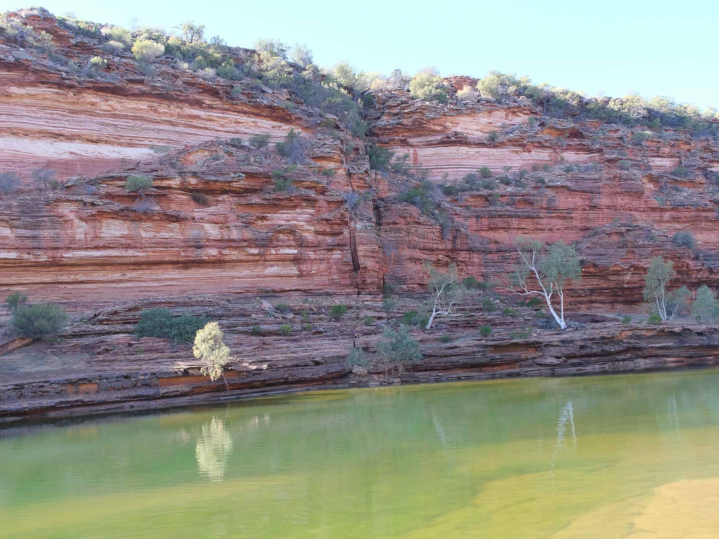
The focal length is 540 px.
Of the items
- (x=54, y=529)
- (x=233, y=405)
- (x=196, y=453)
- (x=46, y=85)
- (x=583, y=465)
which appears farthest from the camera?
(x=46, y=85)

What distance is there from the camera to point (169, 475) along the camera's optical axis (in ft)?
29.9

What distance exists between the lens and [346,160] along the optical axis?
33928 mm

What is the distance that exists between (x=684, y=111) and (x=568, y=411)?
46.1 meters

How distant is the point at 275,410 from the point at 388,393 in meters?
4.69

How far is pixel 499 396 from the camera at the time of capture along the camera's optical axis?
17.2 meters

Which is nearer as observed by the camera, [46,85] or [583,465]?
[583,465]

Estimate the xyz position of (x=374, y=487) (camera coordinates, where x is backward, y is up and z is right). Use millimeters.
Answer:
(-7813, -3140, 215)

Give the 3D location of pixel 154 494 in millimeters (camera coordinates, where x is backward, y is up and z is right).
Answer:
(-8005, -3344, -3048)

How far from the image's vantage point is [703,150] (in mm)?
41750

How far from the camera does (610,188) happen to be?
35.9 metres

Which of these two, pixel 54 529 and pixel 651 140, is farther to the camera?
pixel 651 140

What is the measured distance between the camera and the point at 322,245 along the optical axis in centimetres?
2874

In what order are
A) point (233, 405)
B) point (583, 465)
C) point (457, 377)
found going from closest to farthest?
point (583, 465) → point (233, 405) → point (457, 377)

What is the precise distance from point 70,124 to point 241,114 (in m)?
9.48

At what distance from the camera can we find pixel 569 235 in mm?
35061

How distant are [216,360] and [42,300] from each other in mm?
10102

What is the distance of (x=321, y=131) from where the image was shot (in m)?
34.6

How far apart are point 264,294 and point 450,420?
15.6 m

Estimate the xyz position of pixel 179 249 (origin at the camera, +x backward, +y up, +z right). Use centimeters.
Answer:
(-2601, 97, -869)

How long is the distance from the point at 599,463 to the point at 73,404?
15314 millimetres

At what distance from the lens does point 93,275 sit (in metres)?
24.6
